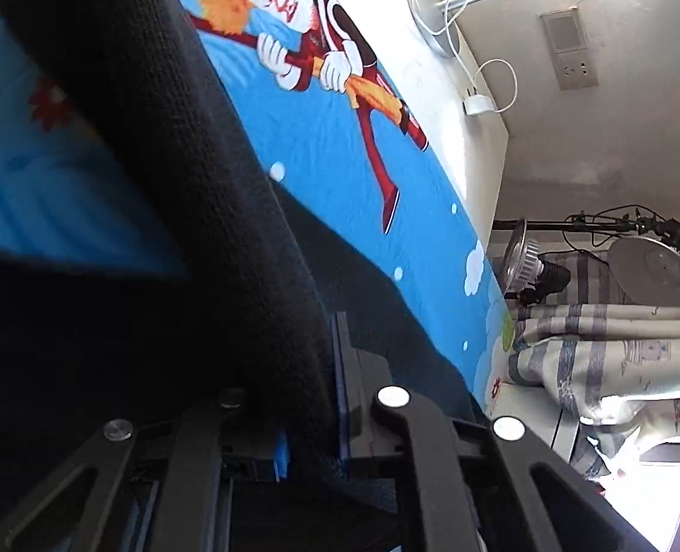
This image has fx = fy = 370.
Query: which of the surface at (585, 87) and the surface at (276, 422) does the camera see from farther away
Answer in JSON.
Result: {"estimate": "surface at (585, 87)"}
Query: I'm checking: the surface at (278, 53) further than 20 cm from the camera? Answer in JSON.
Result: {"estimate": true}
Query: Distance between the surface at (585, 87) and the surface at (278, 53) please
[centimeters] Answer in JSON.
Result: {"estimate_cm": 67.9}
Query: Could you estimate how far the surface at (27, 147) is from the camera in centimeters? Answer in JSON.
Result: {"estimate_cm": 12.7}
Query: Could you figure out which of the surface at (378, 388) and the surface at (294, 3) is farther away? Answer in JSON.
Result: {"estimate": "surface at (294, 3)"}
